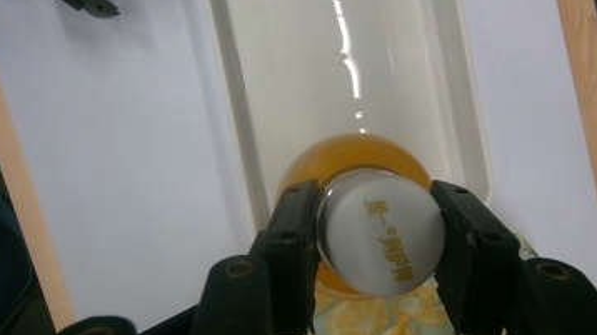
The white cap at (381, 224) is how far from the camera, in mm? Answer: 89 millimetres
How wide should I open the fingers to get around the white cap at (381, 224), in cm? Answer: 3.2 centimetres
